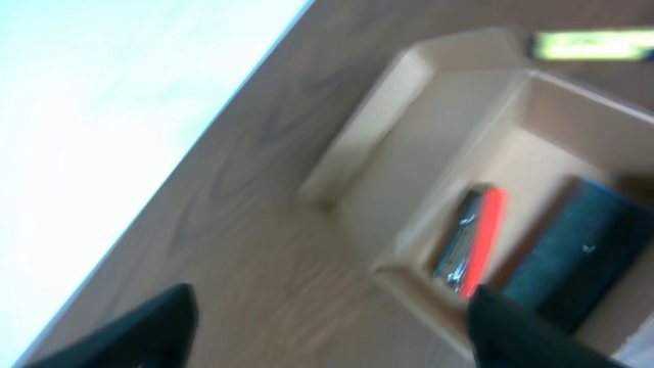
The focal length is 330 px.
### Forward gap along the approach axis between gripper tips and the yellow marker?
About 25.6 cm.

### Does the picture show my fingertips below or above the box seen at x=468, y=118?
Below.

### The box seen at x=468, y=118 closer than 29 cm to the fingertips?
Yes.

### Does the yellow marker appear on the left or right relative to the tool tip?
Right.

